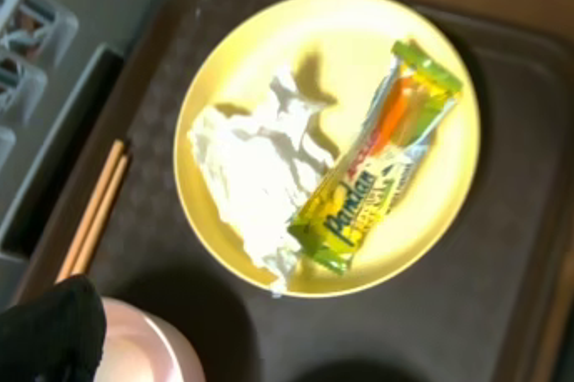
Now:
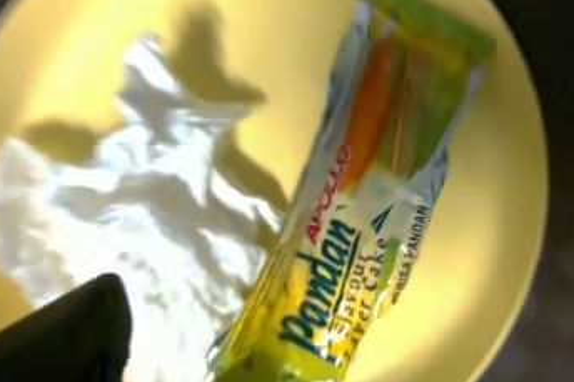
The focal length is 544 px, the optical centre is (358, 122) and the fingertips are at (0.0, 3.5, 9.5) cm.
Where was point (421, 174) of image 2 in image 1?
[410, 147]
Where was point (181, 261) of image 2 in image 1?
[282, 171]
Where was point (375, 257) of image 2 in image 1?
[381, 188]
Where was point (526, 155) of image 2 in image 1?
[468, 145]
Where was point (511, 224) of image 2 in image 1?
[454, 183]
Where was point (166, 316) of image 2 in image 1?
[269, 199]
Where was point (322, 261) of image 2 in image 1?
[354, 191]
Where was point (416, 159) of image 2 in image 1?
[410, 141]
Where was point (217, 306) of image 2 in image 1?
[295, 199]
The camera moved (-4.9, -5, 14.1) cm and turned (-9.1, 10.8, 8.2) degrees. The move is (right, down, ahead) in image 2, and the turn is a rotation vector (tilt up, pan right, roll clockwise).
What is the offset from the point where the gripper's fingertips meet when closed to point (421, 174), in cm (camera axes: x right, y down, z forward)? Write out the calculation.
Match in image 1: (410, 147)
Lens distortion: small
Corrected for the turn = (410, 147) rotated by (9.1, -10.8, -8.2) degrees = (304, 60)
Disparity in x = 304 - 421 = -117 px
Pixels from centre = 304 - 358 = -54 px
Depth = (focal length · move right - pixels from centre · move ahead) / disparity = (544 · (-4.9) - (-54) · 14.1) / (-117) = (-2665.6 - (-761.4)) / (-117) = -1904.2 / (-117) = 16.3 cm
Right of the camera = (x - centre x) · depth / focal length = (421 - 358) · 16.3 / 544 = 1.9 cm
Down from the camera = (y - centre y) · depth / focal length = (174 - 122) · 16.3 / 544 = 1.6 cm
From the fingertips = (right, down, depth) - fingertips = (1.9, 1.6, 16.3) - (0.0, 3.5, 9.5) = (1.9, -1.9, 6.8) cm
Between the fingers? no
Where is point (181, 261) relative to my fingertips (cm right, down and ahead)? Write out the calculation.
Match in image 1: (282, 171)
Lens distortion: small
Corrected for the turn = (282, 171) rotated by (9.1, -10.8, -8.2) degrees = (176, 103)
Disparity in y = 103 - 261 = -158 px
Pixels from centre = 103 - 122 = -19 px
Depth = (focal length · move down - pixels from centre · move ahead) / disparity = (544 · (-5) - (-19) · 14.1) / (-158) = (-2720 - (-267.9)) / (-158) = -2452.1 / (-158) = 15.5 cm
Right of the camera = (x - centre x) · depth / focal length = (181 - 358) · 15.5 / 544 = -5.0 cm
Down from the camera = (y - centre y) · depth / focal length = (261 - 122) · 15.5 / 544 = 4.0 cm
From the fingertips = (right, down, depth) - fingertips = (-5.0, 4.0, 15.5) - (0.0, 3.5, 9.5) = (-5.0, 0.5, 6.0) cm
Between the fingers? no
